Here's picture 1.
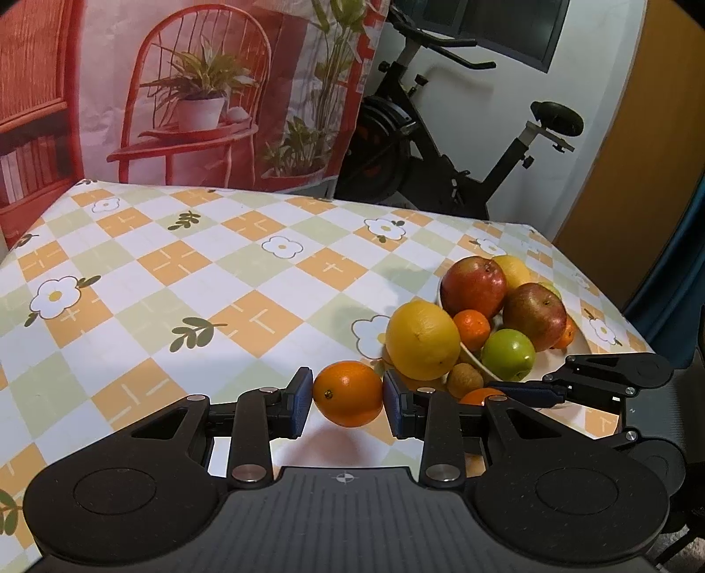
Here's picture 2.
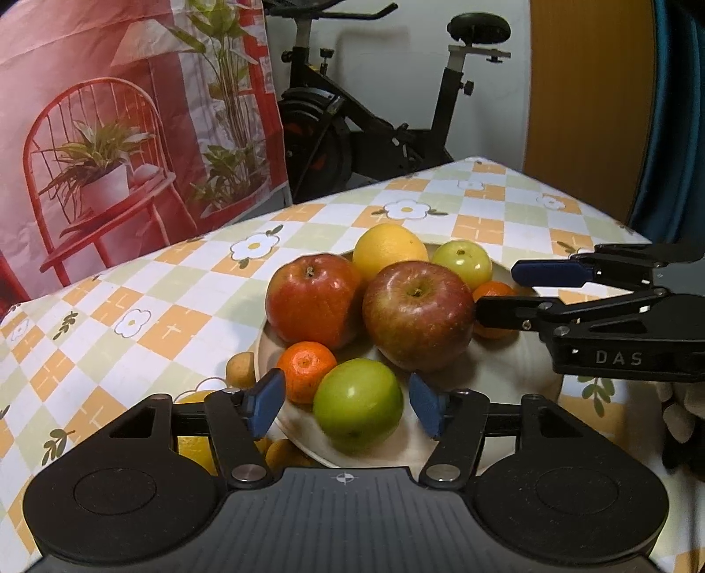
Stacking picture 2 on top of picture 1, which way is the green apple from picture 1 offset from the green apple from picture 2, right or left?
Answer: right
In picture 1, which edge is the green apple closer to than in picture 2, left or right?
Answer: right
